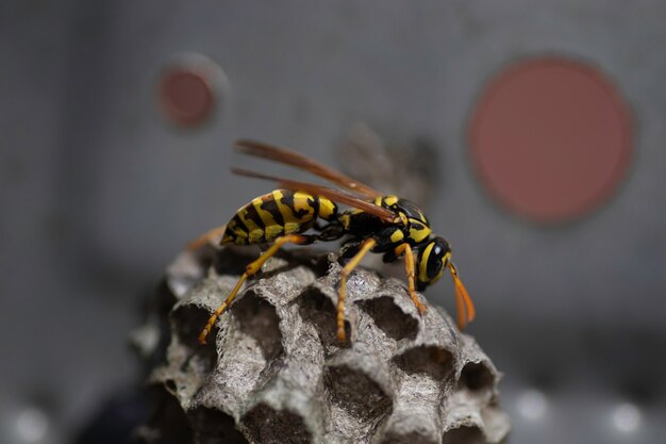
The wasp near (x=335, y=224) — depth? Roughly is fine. ~0.08 m
